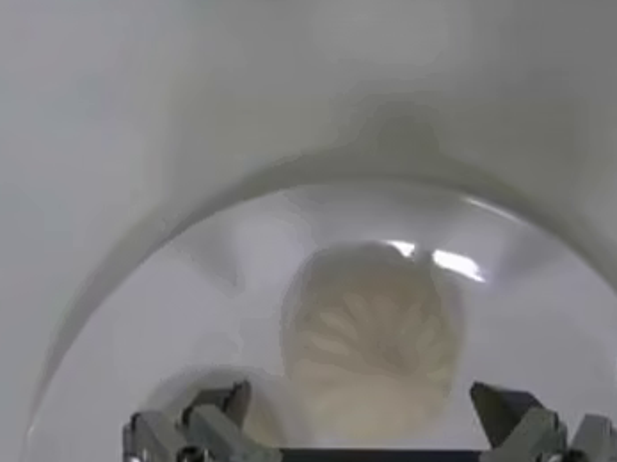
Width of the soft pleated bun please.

I'd put it at 88 mm.

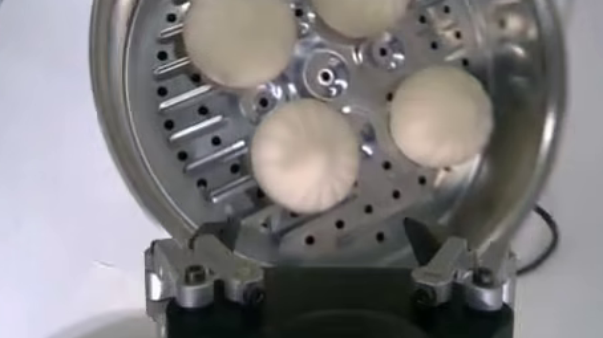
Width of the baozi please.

I'd put it at 68 mm.

